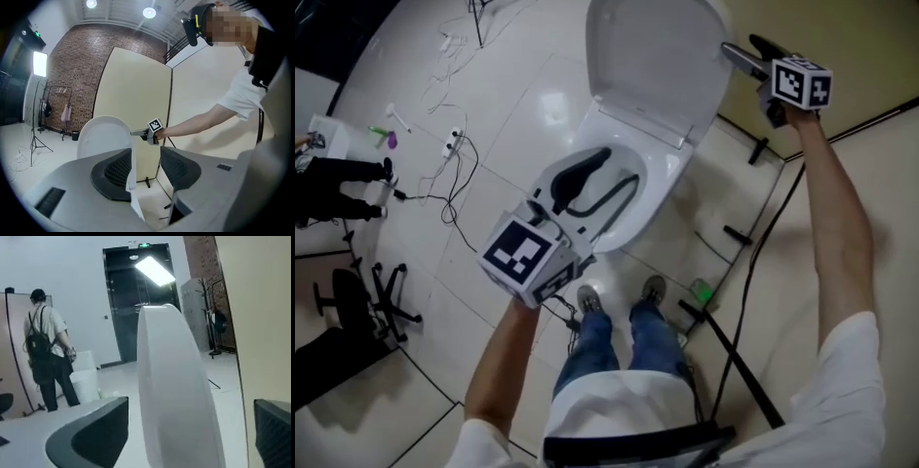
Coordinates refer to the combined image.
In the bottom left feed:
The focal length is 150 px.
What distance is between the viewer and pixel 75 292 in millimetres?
3941

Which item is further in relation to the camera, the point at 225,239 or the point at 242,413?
the point at 242,413

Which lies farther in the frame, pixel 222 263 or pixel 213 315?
pixel 213 315

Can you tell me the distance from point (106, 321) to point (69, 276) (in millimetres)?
1586

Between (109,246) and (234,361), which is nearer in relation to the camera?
(234,361)

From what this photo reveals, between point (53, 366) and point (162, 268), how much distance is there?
5.284ft

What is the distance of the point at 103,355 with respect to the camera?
430.1 cm

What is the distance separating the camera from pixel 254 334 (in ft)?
1.08

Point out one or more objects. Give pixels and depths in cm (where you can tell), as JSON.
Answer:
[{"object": "backpack", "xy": [48, 347], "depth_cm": 173.1}, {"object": "lid", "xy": [175, 414]}]

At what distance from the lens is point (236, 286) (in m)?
0.35

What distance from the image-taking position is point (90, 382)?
2367mm

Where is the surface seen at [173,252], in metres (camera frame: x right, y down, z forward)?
(0.677, -2.870, 3.854)

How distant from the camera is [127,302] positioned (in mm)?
4145

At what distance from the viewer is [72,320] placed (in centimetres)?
407.3

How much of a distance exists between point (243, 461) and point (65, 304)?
181.30 inches

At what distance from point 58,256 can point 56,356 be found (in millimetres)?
3496

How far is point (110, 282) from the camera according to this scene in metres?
4.01

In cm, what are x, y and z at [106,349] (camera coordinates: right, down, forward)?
(-104.1, -5.7, 428.1)
